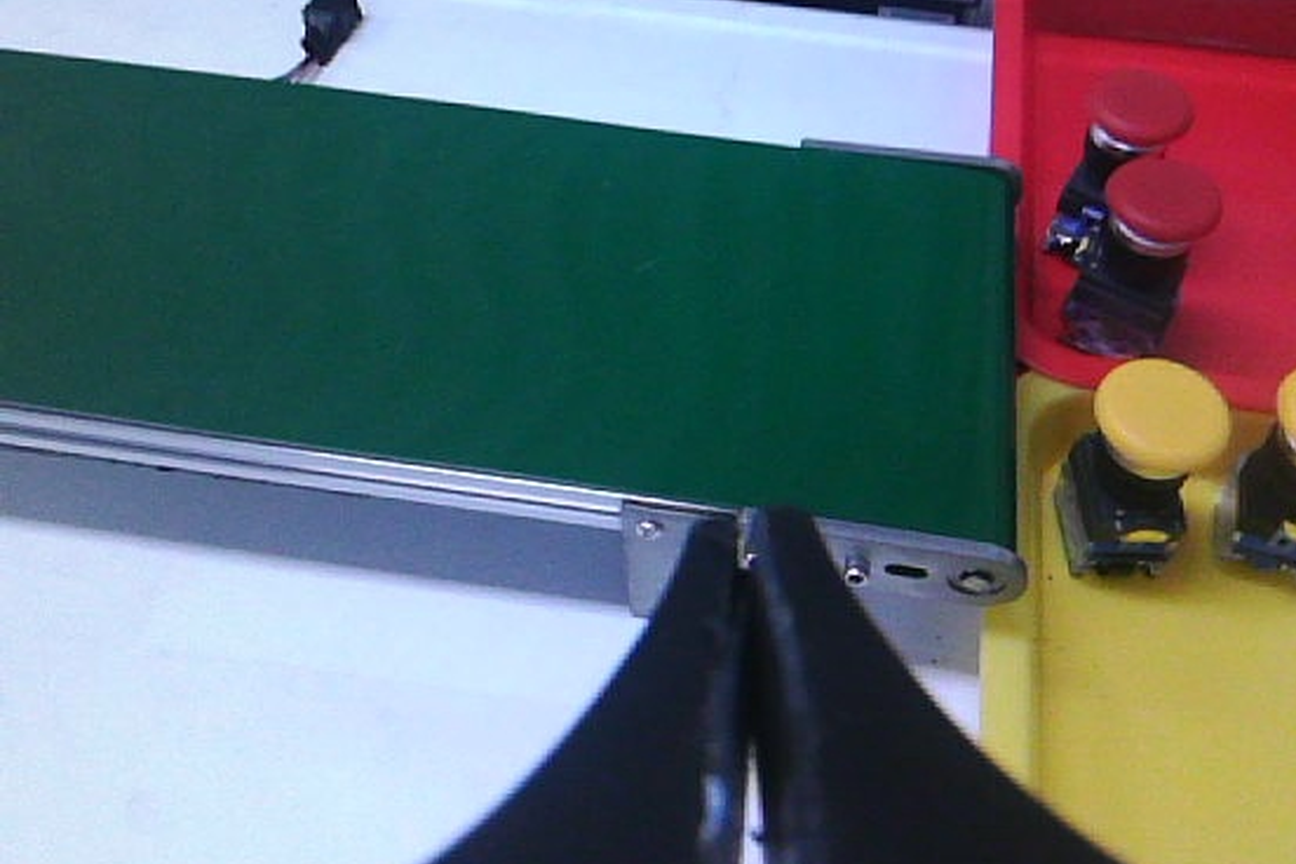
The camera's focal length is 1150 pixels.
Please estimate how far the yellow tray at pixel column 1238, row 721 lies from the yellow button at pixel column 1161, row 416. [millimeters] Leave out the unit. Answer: 101
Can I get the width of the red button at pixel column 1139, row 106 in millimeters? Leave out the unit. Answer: 36
